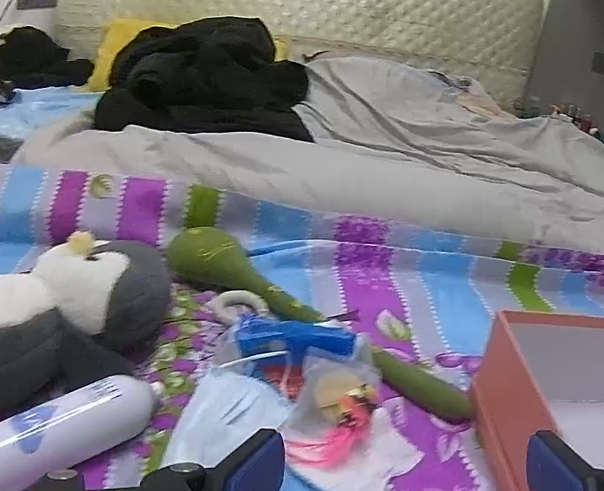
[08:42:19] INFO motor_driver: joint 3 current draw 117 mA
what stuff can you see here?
a grey and white plush toy, a white bottle, a long green object, a face mask, some clear plastic packets, an open box and a heap of black fabric.

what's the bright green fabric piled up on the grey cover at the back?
that pile is black, not bright green.

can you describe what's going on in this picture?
it's a cluttered bed or padded surface with a colourful striped and floral cloth in front, holding a mix of soft toys and small items. behind that there's a rumpled pale grey cover with a pile of dark fabric on it, up against a quilted headboard. the dark tips of a gripper poke in at the bottom.

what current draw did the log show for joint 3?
the log shows joint 3 drawing 117 mA.

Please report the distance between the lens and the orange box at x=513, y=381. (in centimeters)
45.4 cm

